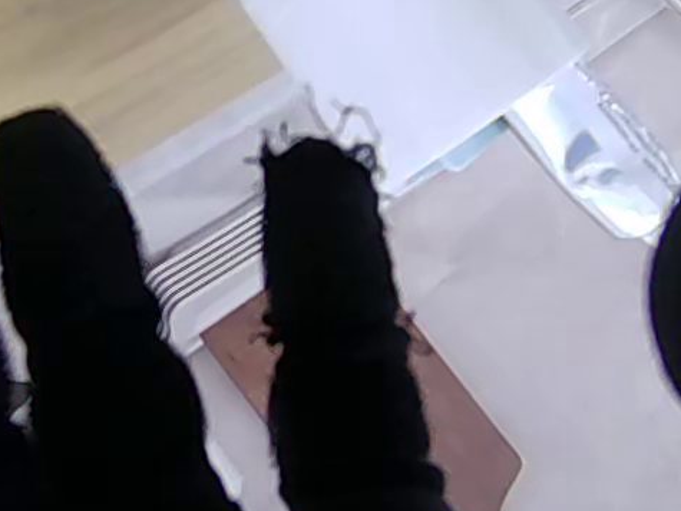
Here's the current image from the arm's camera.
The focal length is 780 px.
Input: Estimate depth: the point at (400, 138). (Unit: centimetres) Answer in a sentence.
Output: The camera sees the point at (400, 138) at a depth of 30.0 cm.
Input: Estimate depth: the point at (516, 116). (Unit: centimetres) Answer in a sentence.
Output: The camera sees the point at (516, 116) at a depth of 33.5 cm.
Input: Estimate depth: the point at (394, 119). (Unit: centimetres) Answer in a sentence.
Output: The camera sees the point at (394, 119) at a depth of 29.9 cm.
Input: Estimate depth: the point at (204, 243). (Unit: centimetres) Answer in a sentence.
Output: The camera sees the point at (204, 243) at a depth of 57.0 cm.
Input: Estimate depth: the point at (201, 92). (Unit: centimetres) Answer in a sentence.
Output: The camera sees the point at (201, 92) at a depth of 48.0 cm.
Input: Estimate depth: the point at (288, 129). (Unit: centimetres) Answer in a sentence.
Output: The camera sees the point at (288, 129) at a depth of 60.7 cm.
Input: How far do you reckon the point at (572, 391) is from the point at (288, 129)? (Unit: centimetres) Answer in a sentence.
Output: The point at (572, 391) and the point at (288, 129) sit about 34.3 cm from each other.
